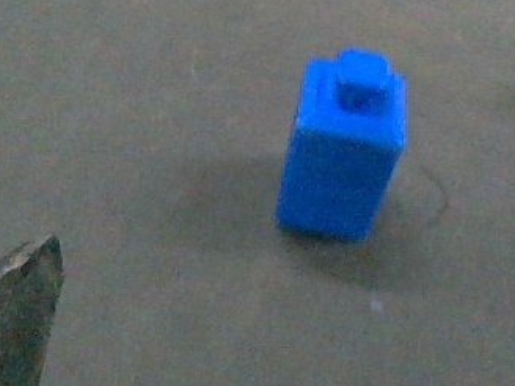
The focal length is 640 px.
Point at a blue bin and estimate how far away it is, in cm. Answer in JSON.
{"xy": [346, 138], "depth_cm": 26.6}
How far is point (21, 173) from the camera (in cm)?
32.0
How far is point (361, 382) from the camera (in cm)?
26.7
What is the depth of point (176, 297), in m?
0.282
